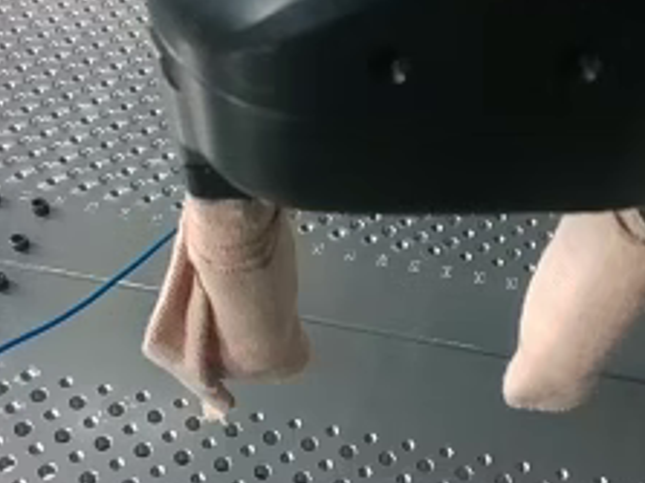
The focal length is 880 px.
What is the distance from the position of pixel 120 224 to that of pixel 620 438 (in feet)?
1.025

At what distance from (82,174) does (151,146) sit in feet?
0.163

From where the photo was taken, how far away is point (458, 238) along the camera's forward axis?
0.548 meters

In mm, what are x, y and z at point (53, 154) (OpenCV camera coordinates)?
(-170, -54, 572)

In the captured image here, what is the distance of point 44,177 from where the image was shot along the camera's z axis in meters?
0.558

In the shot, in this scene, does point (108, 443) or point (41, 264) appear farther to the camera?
point (41, 264)

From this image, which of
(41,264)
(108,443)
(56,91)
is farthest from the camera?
(56,91)

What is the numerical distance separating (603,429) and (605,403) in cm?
1.8

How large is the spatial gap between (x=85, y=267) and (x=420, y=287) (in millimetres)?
194

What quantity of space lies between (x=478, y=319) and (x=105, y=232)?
0.226 meters

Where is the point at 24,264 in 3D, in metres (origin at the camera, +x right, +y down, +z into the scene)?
(-0.169, 0.014, 0.509)

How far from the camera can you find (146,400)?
45.3 cm

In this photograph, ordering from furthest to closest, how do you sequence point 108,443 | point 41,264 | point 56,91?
point 56,91 → point 41,264 → point 108,443

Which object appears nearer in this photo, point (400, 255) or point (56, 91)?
point (400, 255)

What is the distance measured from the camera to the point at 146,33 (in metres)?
0.669

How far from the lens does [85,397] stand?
1.484 ft

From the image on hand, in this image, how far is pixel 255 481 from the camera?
16.77 inches

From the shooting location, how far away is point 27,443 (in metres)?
0.433

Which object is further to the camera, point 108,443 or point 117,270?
point 117,270

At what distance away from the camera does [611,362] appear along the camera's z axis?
488 mm

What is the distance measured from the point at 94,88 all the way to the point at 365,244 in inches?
8.92

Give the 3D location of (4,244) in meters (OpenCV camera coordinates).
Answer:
(-0.183, 0.002, 0.518)

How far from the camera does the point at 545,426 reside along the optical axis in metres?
0.457
